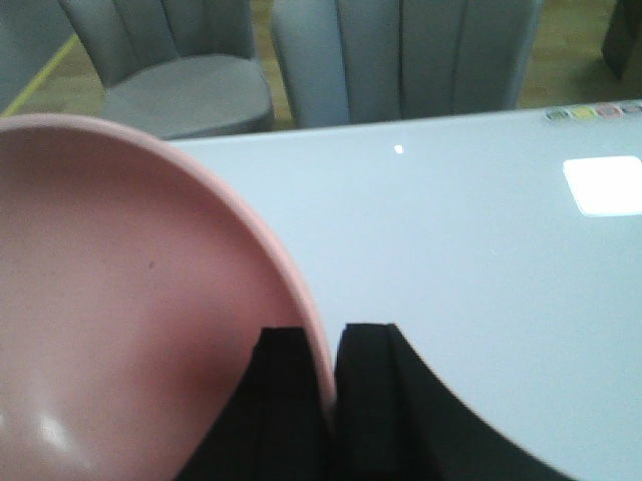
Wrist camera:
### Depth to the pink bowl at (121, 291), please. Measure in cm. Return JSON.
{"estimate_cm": 15.5}

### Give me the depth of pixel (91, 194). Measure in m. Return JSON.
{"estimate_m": 0.137}

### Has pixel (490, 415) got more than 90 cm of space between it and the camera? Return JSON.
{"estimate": false}

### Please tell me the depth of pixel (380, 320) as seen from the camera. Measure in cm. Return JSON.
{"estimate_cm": 44.5}

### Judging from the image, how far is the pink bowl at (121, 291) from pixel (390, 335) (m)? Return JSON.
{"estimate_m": 0.090}

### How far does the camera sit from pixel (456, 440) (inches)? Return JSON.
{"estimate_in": 2.9}

